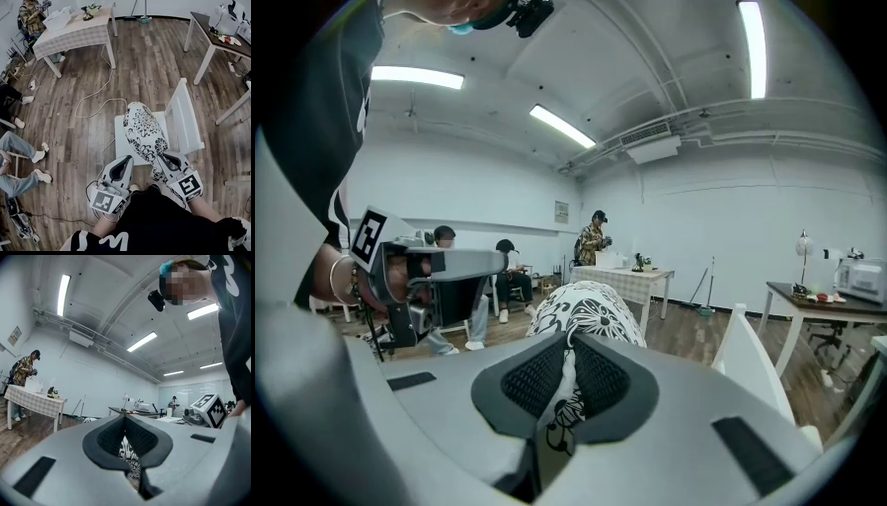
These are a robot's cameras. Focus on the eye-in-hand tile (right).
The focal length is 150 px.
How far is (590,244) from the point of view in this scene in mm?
2103

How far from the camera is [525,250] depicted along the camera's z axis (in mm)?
3219

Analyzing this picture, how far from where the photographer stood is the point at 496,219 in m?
2.696

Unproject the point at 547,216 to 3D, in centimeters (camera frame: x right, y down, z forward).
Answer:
(-57.9, -98.6, 348.6)

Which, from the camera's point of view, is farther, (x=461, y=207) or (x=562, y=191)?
(x=562, y=191)

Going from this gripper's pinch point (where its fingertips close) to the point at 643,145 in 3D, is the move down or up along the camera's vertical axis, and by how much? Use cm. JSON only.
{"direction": "up", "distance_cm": 205.8}

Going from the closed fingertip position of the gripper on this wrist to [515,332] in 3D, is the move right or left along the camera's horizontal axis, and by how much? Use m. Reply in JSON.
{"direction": "left", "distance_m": 0.642}

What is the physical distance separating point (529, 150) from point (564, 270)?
294.9 cm

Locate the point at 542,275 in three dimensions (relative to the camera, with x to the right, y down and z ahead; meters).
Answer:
(-0.647, 0.433, 3.386)

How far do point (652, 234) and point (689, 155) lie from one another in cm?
180.9

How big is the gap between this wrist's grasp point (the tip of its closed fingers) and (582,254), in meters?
2.075

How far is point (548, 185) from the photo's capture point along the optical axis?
3452 mm

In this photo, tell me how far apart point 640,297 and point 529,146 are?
132.73 inches

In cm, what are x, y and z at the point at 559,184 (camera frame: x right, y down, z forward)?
(-31.7, -190.1, 365.1)

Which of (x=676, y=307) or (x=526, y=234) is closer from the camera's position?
(x=676, y=307)

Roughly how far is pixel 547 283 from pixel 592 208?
92.01 inches

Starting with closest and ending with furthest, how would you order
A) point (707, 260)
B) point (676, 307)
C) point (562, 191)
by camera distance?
point (707, 260), point (676, 307), point (562, 191)

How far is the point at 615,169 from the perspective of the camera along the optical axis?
3.374 metres

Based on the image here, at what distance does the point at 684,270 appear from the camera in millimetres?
2384

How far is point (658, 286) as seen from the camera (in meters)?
2.756

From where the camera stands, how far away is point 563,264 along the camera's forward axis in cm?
397.1

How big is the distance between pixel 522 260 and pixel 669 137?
3.715 metres

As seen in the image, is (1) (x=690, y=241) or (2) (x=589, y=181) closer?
(1) (x=690, y=241)

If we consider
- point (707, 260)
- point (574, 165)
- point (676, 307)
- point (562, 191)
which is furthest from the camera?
point (562, 191)

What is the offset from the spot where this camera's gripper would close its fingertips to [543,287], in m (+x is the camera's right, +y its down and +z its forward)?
(-0.587, 0.642, 3.096)

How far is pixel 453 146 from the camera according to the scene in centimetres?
193.6

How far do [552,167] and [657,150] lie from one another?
2477 mm
